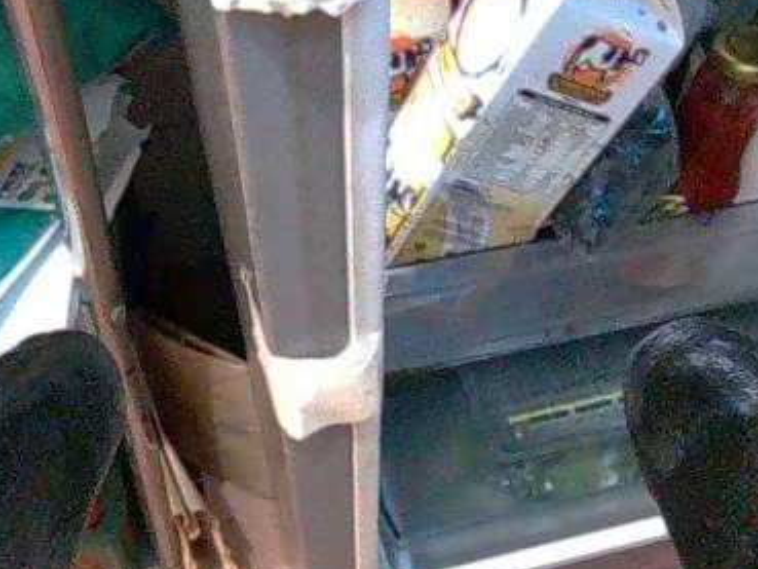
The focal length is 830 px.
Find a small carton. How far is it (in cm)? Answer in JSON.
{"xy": [565, 31], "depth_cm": 32.4}
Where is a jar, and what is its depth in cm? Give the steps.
Pixel: (726, 103)
Edges: (683, 99), (754, 131)
Size in the image = sqrt((754 - 683)**2 + (131 - 99)**2) = 78 px
True size ~ 3.7 cm
Distance = focal length * true size / size in the image = 830 * 3.7 / 78 = 39.4 cm
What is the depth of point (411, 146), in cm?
39.0
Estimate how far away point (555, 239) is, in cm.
41.3
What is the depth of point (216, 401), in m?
0.695
